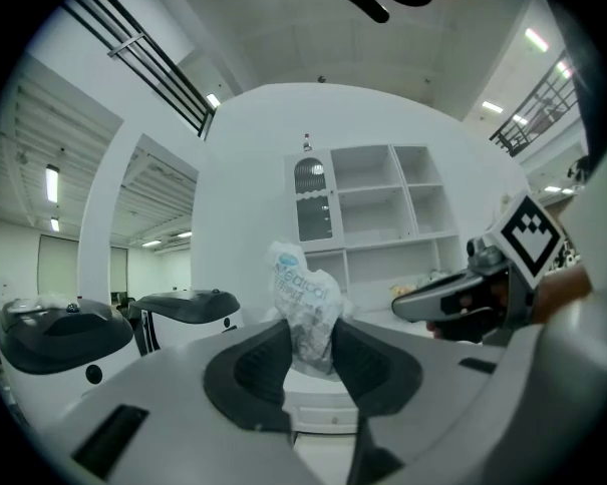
Input: Tell me the distance from the camera to the spot at (230, 193). In centimeters, please.
Output: 133.9 cm.
Input: farther from camera: the spot at (412, 233) than the spot at (288, 300)? Reply YES or NO.
Output: YES.
Input: Looking at this photo, is the spot at (352, 237) farther from the camera than the spot at (324, 198)? Reply YES or NO.
Output: YES.
Input: What depth would a depth sensor at the camera report for the spot at (322, 213) (centimeters)?
Output: 82.9 cm.
Input: How much distance lies between the spot at (352, 237) and the spot at (412, 233), point to point (centimeters)?
Output: 39.5 cm.
